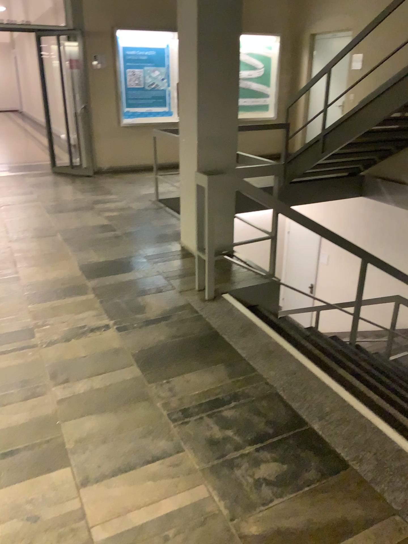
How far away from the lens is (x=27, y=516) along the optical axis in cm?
164

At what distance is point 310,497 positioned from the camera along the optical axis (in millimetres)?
1724

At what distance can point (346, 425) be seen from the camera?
210 centimetres

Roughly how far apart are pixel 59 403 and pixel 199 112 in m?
2.43

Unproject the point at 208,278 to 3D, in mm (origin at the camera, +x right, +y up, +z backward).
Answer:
(37, -88, -3219)

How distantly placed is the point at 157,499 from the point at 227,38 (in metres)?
3.11

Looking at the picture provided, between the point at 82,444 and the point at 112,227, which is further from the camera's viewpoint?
the point at 112,227

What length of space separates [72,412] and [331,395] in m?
1.28

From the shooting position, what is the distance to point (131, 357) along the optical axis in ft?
8.55

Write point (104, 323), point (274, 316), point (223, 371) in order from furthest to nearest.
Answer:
point (274, 316), point (104, 323), point (223, 371)

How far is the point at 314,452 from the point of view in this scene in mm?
1929

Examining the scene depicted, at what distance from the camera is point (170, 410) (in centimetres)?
219

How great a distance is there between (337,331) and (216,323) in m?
1.76

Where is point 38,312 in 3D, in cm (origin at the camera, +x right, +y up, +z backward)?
(-113, -32, -310)

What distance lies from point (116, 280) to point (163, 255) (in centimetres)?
65

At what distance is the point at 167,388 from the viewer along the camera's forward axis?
2.33m

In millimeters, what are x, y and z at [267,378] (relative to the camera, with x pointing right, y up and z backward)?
(346, -600, -2416)

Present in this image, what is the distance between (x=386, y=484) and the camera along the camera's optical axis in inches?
70.2

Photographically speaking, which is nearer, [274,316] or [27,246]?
[274,316]

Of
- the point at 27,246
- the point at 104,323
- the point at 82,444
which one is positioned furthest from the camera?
the point at 27,246

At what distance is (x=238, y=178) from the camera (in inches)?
124

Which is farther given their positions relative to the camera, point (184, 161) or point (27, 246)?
point (27, 246)

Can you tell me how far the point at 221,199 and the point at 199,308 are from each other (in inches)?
30.2
